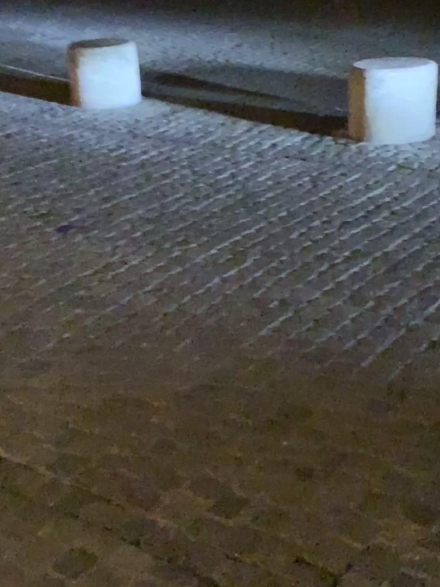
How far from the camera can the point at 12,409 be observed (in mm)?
2775

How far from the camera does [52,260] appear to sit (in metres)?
3.83

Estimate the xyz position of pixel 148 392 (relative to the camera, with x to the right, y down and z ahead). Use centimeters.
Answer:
(-22, 30, 283)

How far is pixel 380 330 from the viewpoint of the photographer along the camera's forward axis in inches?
123

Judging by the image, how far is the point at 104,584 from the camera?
2067 mm

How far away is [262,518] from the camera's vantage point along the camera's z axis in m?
2.27

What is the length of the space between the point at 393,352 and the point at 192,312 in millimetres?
744

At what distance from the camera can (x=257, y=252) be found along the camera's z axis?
151 inches

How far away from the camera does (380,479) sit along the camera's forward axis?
7.83 ft

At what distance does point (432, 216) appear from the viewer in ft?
13.7

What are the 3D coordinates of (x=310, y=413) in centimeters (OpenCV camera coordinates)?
(26, 35, 268)

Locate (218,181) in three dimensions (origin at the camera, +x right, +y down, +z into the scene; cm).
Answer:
(-1, -58, 478)

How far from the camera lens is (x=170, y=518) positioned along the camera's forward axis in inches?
89.8
